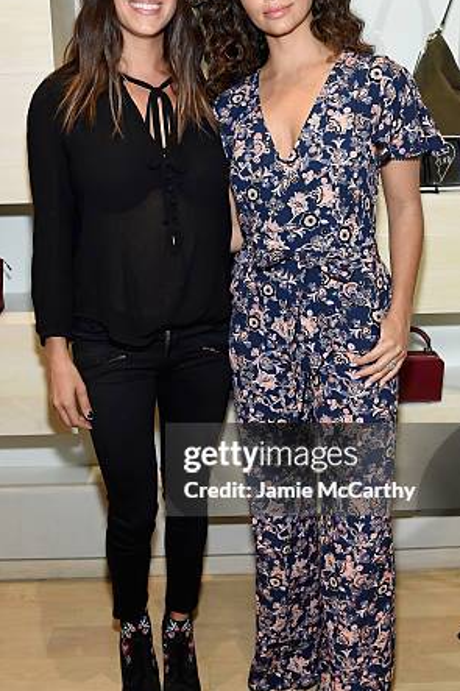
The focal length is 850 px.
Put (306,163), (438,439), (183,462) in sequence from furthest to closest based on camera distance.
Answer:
(438,439) → (183,462) → (306,163)

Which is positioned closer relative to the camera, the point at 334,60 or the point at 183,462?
the point at 334,60

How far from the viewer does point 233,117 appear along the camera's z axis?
5.81 ft

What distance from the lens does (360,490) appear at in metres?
1.79

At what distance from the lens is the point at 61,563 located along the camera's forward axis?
8.75 ft

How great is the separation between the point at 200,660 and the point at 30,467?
1.00 m

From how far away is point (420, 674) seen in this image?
2.21 metres

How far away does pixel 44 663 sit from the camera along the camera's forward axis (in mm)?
2276

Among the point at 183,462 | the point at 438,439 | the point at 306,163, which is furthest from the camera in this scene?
the point at 438,439

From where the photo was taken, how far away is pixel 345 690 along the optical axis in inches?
73.6

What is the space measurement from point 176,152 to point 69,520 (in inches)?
53.6

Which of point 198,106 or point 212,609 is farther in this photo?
point 212,609

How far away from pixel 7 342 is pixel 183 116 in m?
0.95

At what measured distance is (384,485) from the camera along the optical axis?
1804 mm

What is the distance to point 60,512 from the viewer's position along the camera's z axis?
2.64m

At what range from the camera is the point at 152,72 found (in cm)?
177

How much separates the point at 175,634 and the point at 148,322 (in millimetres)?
819

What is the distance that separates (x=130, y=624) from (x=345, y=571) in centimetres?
58

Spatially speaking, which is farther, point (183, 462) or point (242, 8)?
point (183, 462)

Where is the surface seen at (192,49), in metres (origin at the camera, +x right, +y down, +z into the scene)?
(-0.08, -0.63, 1.78)

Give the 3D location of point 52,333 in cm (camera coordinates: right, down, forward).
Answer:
(-37, -3, 177)

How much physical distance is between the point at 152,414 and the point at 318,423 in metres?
0.36

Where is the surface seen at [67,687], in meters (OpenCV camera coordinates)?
(-0.41, 0.86, 2.18)
